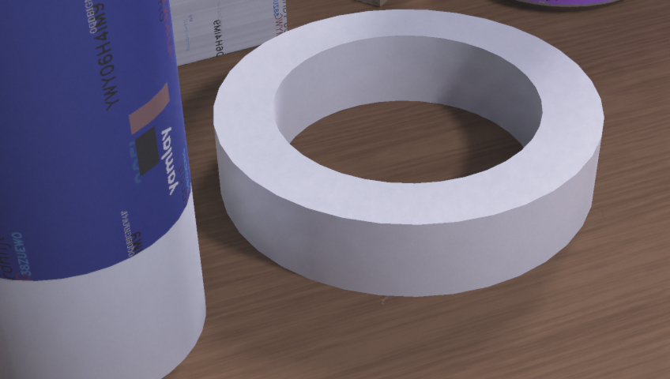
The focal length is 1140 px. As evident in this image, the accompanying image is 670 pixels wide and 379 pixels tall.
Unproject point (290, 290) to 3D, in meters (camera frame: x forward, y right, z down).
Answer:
(0.297, -0.012, 0.026)

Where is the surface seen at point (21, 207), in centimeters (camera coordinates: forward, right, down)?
(23.0, -6.3, 0.4)

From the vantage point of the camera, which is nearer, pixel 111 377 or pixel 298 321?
pixel 111 377

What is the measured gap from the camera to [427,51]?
0.355 m

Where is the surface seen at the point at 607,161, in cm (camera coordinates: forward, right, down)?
(33.9, 8.1, -0.8)

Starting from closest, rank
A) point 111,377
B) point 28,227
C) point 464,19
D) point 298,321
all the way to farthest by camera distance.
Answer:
point 28,227
point 111,377
point 298,321
point 464,19

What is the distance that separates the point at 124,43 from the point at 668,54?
0.746ft

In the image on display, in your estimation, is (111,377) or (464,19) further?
(464,19)

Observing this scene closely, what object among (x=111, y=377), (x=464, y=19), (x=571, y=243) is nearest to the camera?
(x=111, y=377)

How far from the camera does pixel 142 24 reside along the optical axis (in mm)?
224

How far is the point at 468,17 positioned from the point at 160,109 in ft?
0.494

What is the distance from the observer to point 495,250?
0.290m

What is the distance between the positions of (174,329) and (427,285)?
2.60 inches

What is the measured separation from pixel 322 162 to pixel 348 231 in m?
0.061

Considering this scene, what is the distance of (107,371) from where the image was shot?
26.2cm

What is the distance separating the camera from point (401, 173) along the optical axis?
0.337 metres

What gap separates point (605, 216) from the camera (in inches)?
12.54

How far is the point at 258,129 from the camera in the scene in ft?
1.030

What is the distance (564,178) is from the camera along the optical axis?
0.293 meters

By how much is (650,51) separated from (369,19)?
10.1 centimetres

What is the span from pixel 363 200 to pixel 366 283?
0.022 m

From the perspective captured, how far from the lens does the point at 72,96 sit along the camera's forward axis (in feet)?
0.716

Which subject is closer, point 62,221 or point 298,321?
point 62,221
